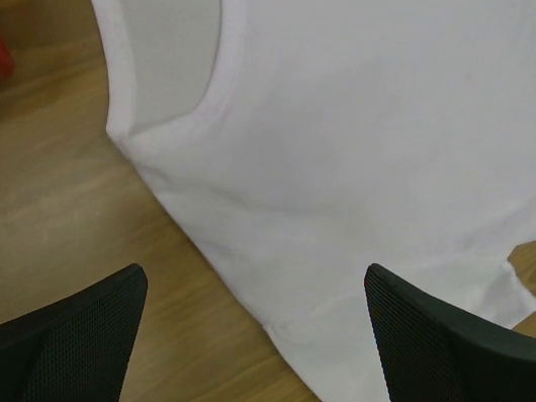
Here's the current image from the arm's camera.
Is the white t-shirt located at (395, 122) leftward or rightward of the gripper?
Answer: Right
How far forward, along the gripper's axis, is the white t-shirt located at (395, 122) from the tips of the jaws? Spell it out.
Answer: Thirteen centimetres
